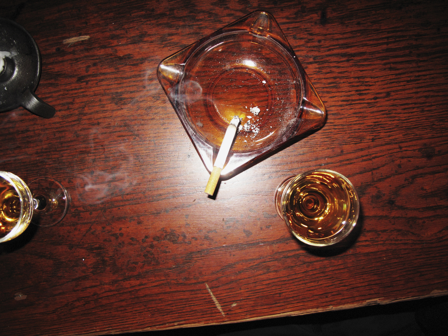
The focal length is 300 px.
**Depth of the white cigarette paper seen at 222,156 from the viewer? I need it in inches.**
9.3 in

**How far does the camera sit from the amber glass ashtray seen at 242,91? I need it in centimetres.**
27.3 cm

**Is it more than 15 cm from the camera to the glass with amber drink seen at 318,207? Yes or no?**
Yes

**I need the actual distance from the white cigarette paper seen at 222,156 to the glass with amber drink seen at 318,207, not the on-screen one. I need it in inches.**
3.8 in

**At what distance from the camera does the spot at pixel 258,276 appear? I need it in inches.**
10.5 in

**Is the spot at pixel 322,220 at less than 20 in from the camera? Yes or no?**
Yes

